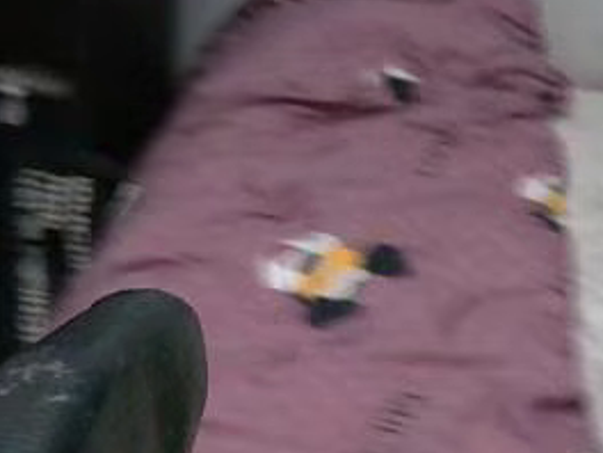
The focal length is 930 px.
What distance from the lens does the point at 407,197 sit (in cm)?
97.7

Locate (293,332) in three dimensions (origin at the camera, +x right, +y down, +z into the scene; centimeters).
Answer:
(-0.6, 8.9, 77.3)

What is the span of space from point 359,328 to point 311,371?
2.82 inches

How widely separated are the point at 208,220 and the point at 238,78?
0.304m

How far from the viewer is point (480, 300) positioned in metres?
0.821

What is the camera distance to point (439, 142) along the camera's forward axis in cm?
109.5

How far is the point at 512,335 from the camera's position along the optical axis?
30.37 inches

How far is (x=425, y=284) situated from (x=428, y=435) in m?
0.208

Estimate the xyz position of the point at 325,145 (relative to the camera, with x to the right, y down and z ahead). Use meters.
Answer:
(0.029, -0.090, 1.066)

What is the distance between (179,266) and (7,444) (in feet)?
2.582

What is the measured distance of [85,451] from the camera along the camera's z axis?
70 millimetres

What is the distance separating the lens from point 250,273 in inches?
33.27

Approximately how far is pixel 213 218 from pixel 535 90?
539 millimetres

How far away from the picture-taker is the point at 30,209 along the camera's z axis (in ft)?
3.996

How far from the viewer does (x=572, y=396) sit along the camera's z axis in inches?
27.62

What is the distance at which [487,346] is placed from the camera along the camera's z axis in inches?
29.75

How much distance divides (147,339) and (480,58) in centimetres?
121.1

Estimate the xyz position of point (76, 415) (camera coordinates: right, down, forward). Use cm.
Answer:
(-1.7, 1.4, 7.2)
